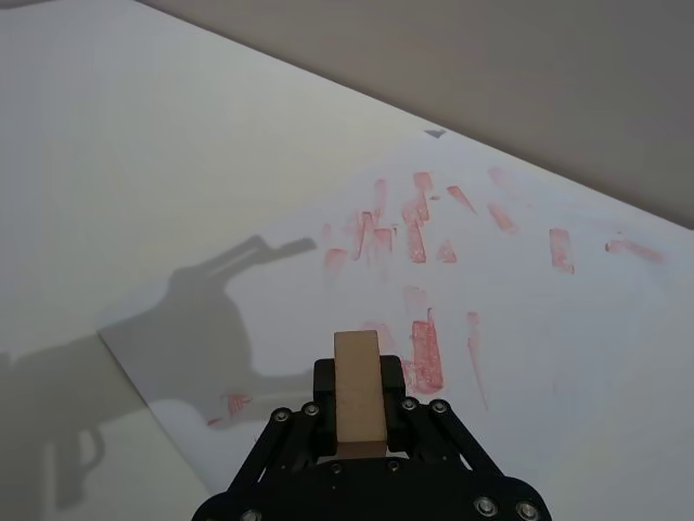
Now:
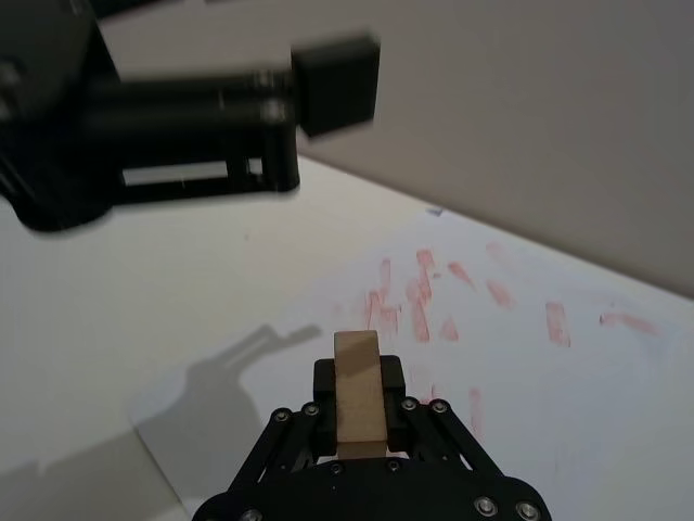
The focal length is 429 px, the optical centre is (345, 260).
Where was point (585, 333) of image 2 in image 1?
[589, 261]
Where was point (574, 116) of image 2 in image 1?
[600, 20]
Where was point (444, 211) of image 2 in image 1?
[444, 131]
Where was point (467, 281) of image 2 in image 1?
[468, 205]
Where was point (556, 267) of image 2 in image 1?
[563, 194]
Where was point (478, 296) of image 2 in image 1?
[479, 220]
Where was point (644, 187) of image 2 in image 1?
[669, 105]
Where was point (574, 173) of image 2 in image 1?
[592, 89]
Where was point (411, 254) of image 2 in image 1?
[409, 175]
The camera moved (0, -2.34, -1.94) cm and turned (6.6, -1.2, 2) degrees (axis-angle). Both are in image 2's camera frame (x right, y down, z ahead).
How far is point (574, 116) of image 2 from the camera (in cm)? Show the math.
In image 1: (600, 20)
Lens distortion: small
With the camera's turn undone = (600, 20) rotated by (-6.6, 1.2, -2) degrees = (590, 70)
Shift in y = 70 − 116 = -46 px
Pixels from centre = 70 − 260 = -190 px
Depth = (focal length × move down − pixels from centre × move ahead) ÷ shift = (429 × (-2.34) − (-190) × (-1.94)) ÷ (-46) = (-1003.86 − 368.6) ÷ (-46) = -1372.46 ÷ (-46) = 29.8 cm
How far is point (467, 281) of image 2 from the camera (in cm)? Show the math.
In image 1: (468, 205)
Lens distortion: small
With the camera's turn undone = (468, 205) rotated by (-6.6, 1.2, -2) degrees = (476, 250)
Shift in y = 250 − 281 = -31 px
Pixels from centre = 250 − 260 = -10 px
Depth = (focal length × move down − pixels from centre × move ahead) ÷ shift = (429 × (-2.34) − (-10) × (-1.94)) ÷ (-31) = (-1003.86 − 19.4) ÷ (-31) = -1023.26 ÷ (-31) = 33.0 cm
